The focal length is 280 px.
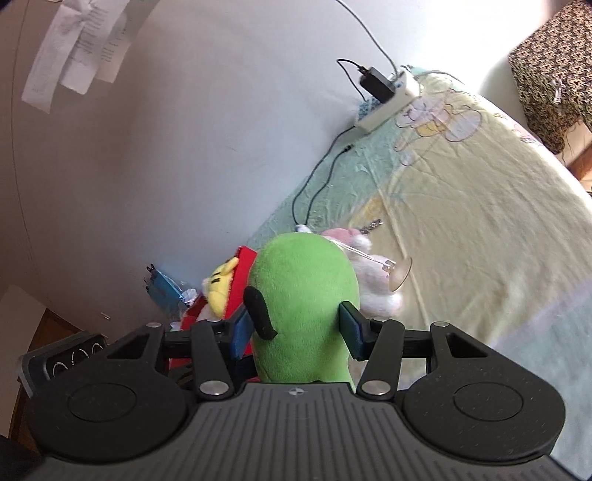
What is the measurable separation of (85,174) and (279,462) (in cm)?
112.5

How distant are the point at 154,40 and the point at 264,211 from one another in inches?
24.17

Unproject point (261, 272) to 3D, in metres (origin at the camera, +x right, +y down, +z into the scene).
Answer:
(-0.018, 0.016, 0.135)

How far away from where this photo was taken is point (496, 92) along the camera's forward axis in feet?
1.66

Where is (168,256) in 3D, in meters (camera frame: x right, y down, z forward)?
(-0.531, 0.067, 1.053)

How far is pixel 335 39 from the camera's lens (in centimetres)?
50.3

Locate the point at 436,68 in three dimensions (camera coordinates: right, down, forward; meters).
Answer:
(0.335, -0.412, 0.509)

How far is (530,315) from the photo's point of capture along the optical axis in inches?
5.88

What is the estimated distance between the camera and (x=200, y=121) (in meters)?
0.67

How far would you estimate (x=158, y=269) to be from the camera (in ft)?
3.66

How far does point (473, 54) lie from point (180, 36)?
2.368ft

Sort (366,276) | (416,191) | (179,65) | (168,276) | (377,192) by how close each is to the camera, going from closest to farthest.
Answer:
(366,276)
(416,191)
(377,192)
(179,65)
(168,276)

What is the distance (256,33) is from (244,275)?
1.756 feet

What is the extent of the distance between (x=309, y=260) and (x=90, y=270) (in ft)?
5.22

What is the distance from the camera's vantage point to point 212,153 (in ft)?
2.41

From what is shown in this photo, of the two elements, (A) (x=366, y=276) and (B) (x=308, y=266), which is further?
(A) (x=366, y=276)

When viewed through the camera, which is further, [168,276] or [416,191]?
[168,276]

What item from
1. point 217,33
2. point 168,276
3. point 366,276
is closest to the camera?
point 366,276

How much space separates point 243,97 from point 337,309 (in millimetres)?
647

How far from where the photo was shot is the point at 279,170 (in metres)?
0.76

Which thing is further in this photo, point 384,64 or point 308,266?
point 384,64

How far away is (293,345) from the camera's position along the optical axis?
0.394ft

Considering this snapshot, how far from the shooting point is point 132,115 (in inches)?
25.41
